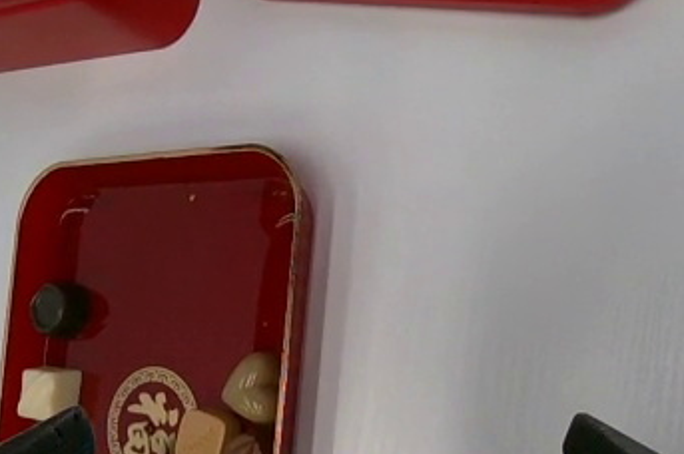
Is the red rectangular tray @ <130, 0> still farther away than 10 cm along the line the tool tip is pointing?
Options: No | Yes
Yes
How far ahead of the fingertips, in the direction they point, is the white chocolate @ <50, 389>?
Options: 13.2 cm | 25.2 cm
13.2 cm
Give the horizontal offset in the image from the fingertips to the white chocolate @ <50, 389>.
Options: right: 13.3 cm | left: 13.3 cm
left: 13.3 cm
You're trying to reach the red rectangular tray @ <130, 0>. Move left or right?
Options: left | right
left
